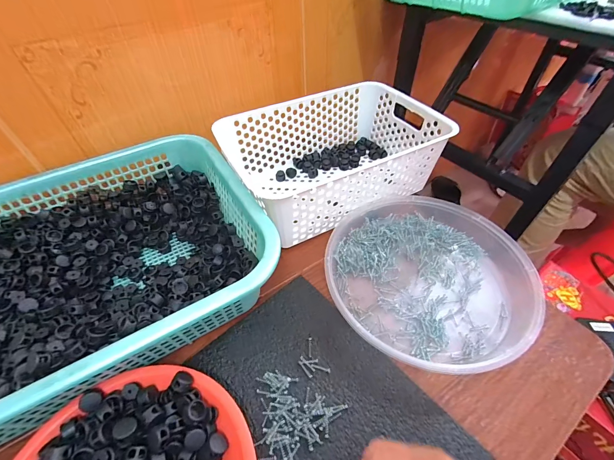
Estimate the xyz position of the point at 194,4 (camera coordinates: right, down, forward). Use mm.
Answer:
(-154, -308, 399)

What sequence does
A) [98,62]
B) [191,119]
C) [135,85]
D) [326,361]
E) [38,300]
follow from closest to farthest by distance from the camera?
[326,361]
[38,300]
[98,62]
[135,85]
[191,119]

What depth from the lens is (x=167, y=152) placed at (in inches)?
16.88

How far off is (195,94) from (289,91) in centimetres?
18.3

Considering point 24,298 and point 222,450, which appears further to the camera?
point 24,298

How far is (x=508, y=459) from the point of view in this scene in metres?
0.251

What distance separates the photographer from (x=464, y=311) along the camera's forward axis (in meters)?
0.337

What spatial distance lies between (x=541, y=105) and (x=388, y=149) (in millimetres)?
256

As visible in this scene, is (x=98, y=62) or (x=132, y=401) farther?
(x=98, y=62)

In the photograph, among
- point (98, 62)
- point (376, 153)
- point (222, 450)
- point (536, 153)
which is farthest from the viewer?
point (536, 153)

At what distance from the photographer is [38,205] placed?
0.381 m

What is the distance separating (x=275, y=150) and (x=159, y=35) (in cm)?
22.2

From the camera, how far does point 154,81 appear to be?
426 millimetres

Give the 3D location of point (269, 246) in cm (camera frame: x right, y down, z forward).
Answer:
(-3.7, 1.6, 28.7)

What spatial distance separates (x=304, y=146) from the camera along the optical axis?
53.0cm

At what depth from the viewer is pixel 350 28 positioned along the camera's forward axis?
1.852 feet

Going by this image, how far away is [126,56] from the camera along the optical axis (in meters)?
0.388

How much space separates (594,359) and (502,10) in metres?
0.425

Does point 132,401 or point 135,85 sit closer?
point 132,401

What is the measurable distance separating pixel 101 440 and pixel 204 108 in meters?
0.453

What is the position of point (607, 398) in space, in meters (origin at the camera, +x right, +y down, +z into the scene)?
(0.357, 0.201, 0.345)

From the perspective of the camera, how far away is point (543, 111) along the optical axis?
0.492 meters

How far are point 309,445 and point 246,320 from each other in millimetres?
137
